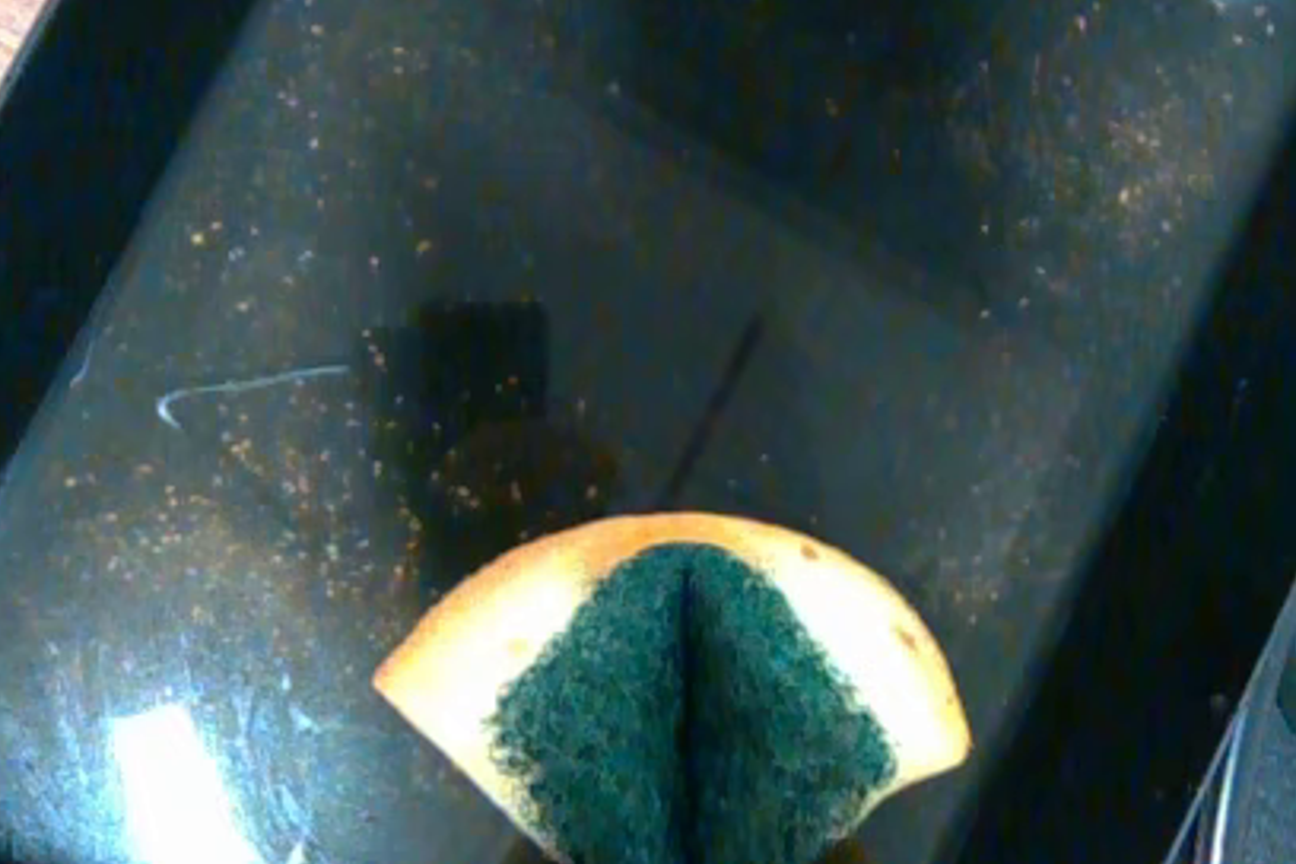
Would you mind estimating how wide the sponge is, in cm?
3.3 centimetres
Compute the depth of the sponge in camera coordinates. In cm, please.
7.9 centimetres
